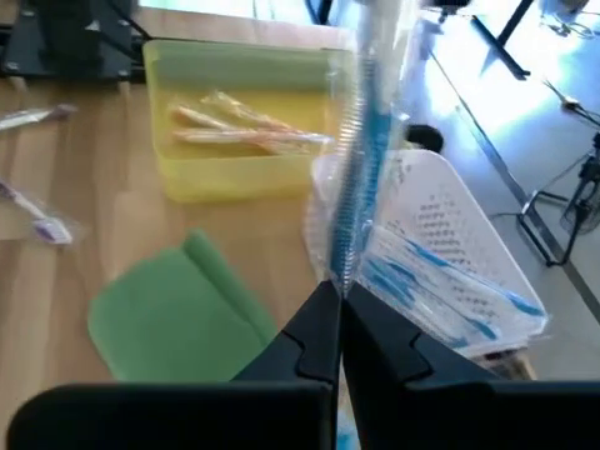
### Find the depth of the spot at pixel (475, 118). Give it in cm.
220.0 centimeters

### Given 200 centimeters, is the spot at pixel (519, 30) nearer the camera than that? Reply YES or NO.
NO

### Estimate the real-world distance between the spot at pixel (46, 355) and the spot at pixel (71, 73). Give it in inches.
11.9 inches

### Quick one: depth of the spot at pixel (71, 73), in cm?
43.7 centimeters

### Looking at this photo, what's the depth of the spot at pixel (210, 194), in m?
0.394 meters

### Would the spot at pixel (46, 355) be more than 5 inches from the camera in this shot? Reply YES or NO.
YES

